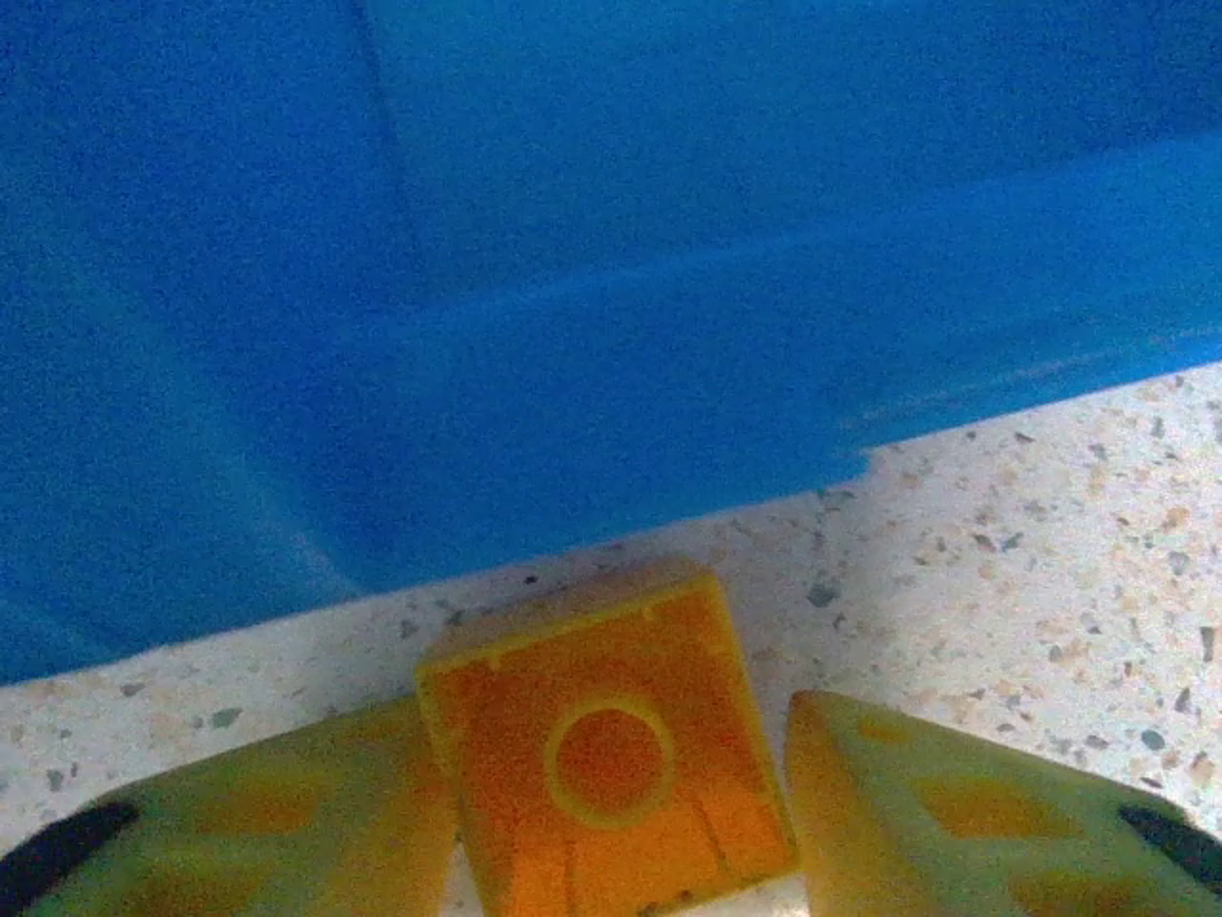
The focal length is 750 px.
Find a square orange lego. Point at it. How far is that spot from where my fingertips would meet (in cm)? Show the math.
Where the fingertips would meet: at (621, 730), depth ~ 9.3 cm
Square orange lego: at (592, 717), depth ~ 8.1 cm
Ahead = object depth - fingertip depth = 8.1 - 9.3 = -1.2 cm
Right of the fingertips ~ -0.3 cm
Down from the fingertips ~ -0.6 cm
Distance = sqrt(ahead**2 + right**2 + down**2) = sqrt((-1.2)**2 + (-0.3)**2 + (-0.6)**2) = 1.4 cm
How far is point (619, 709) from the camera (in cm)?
8.0
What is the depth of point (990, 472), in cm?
10.0
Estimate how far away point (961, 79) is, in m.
0.098
